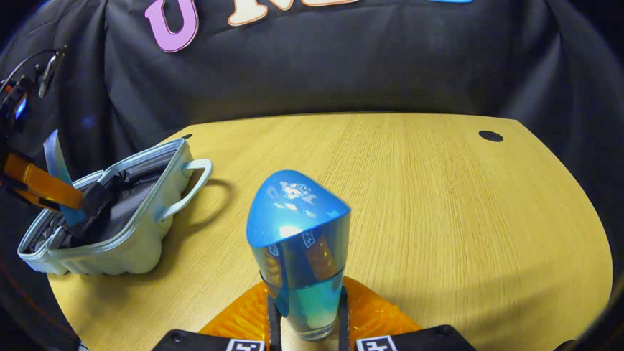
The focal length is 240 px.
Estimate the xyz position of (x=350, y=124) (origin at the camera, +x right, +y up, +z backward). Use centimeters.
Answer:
(9.0, 13.4, -51.5)

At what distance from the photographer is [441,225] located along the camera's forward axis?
0.702ft

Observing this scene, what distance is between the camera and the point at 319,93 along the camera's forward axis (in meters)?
0.592

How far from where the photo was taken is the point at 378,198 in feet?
0.912

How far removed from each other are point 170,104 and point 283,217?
947 mm

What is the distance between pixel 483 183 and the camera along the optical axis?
0.827 ft

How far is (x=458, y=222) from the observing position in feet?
0.690

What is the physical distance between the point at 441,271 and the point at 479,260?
0.043 meters

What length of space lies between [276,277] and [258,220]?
27 millimetres

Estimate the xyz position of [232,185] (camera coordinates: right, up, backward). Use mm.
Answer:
(-134, -19, -372)

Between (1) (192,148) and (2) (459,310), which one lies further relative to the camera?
(1) (192,148)

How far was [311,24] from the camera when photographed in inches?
18.25

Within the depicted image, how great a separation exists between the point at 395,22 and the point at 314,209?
1.884ft

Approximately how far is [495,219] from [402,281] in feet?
0.462

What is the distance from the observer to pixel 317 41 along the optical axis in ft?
1.610

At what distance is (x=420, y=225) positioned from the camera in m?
0.222

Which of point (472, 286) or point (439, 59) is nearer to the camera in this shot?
point (472, 286)

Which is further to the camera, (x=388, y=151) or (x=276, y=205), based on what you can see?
(x=388, y=151)

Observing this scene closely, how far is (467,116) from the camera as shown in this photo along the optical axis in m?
0.466

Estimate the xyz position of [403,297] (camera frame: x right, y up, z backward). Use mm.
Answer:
(78, -115, -156)

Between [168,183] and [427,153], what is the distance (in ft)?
1.353

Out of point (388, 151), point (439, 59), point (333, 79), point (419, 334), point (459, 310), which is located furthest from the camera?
point (333, 79)

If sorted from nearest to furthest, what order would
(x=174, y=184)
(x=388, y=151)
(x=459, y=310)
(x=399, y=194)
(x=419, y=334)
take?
(x=419, y=334), (x=459, y=310), (x=399, y=194), (x=174, y=184), (x=388, y=151)
